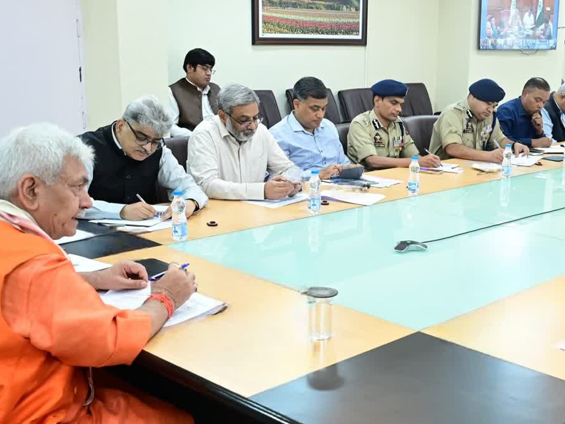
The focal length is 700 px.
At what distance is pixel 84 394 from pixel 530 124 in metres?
4.57

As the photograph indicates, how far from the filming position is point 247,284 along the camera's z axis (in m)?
2.07

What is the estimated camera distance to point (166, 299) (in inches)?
69.1

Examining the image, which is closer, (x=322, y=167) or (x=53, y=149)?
(x=53, y=149)

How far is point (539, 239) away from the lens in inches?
106

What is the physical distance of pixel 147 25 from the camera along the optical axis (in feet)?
16.0

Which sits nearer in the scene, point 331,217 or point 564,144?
point 331,217

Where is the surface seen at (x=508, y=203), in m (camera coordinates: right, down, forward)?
(1.10, -0.04, 3.36)

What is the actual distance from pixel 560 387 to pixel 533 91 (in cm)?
417

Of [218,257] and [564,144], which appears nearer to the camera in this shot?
[218,257]

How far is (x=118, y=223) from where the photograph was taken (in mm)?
2763

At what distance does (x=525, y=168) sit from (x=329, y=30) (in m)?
3.12

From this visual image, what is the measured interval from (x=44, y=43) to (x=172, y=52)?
1139 millimetres

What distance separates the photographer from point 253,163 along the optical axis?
369 cm

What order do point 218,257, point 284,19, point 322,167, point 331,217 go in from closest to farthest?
1. point 218,257
2. point 331,217
3. point 322,167
4. point 284,19

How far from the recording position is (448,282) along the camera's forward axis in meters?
2.15

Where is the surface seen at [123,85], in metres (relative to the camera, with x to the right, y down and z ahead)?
(-1.10, -0.88, 4.83)

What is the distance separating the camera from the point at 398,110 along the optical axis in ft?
14.6

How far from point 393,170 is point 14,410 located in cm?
307

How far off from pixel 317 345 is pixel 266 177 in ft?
7.66

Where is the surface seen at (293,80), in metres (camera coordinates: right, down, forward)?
(0.11, -1.27, 6.76)

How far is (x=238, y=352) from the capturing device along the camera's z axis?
1584mm

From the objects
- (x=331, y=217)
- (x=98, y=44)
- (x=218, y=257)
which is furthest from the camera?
(x=98, y=44)
